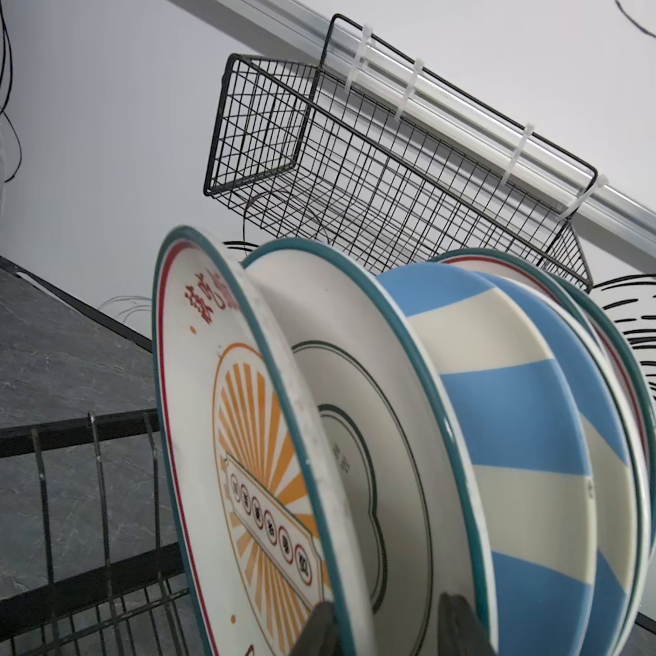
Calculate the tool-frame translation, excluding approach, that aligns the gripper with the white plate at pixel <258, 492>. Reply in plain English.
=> To center the white plate at pixel <258, 492> on the tool axis, the gripper moves 55 mm to the left and 27 mm down.
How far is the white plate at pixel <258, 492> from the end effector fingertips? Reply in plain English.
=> The white plate at pixel <258, 492> sits 93 mm from the gripper's fingertips.
